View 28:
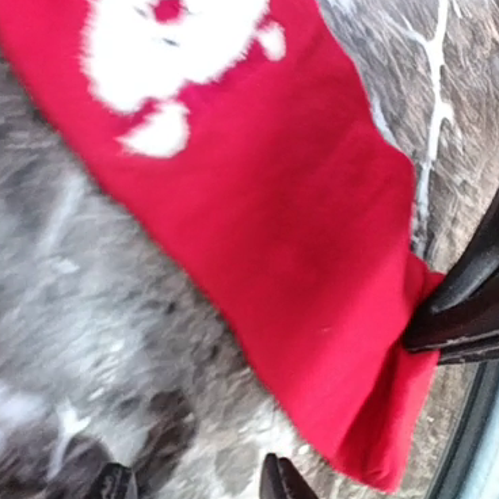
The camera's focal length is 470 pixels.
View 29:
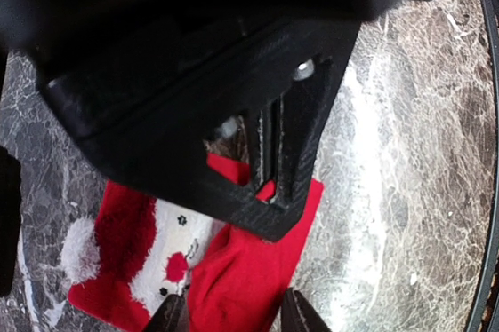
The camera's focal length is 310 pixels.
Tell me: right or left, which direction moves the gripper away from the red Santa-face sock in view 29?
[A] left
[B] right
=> [B] right
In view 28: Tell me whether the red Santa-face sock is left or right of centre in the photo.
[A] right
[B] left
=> [B] left
